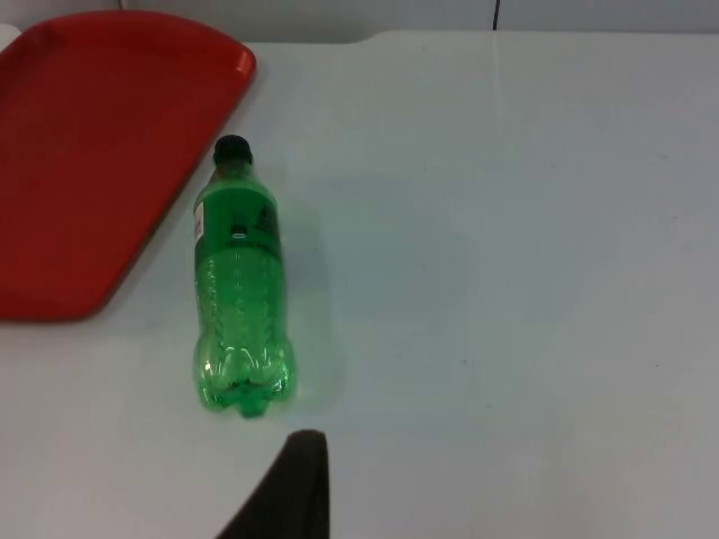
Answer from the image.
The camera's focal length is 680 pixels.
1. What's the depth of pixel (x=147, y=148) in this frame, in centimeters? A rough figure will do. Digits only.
61
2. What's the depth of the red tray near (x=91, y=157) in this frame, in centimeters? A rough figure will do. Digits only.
60
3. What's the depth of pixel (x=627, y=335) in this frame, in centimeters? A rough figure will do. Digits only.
47
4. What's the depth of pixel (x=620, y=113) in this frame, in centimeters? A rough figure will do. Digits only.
63
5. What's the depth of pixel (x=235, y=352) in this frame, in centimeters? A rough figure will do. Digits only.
42
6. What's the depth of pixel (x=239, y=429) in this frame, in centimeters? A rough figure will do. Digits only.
43
